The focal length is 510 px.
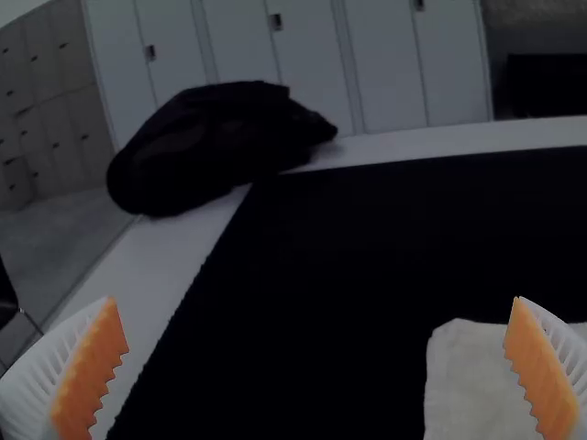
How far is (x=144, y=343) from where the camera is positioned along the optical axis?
1.697ft

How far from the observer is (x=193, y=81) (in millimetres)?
3404

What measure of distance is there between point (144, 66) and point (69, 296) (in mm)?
1913

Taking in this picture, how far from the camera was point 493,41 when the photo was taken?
3.46 m

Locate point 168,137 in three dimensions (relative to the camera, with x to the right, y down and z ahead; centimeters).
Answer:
(-26.8, -16.2, 84.6)

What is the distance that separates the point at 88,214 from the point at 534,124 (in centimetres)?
323.4

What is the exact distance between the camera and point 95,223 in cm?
317.6

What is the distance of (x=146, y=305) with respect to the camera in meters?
0.59

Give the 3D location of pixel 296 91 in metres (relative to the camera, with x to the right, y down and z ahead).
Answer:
(-0.162, -0.952, 3.387)

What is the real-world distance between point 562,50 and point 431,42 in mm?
1259

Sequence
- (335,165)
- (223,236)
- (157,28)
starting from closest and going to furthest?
1. (223,236)
2. (335,165)
3. (157,28)

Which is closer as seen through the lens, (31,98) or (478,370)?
(478,370)

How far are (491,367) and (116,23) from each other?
145.43 inches

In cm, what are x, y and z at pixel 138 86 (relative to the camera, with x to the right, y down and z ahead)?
(-136.9, -107.1, 344.4)

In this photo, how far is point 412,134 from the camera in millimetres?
1062

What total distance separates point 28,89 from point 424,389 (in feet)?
14.29

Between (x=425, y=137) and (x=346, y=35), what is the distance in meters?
2.41

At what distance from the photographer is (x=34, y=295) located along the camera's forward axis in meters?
2.32

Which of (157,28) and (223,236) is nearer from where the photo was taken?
(223,236)

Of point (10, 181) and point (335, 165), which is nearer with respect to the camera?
point (335, 165)

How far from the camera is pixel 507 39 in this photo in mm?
3435

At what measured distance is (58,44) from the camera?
3368mm

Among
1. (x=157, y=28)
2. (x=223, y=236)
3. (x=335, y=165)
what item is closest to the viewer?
(x=223, y=236)
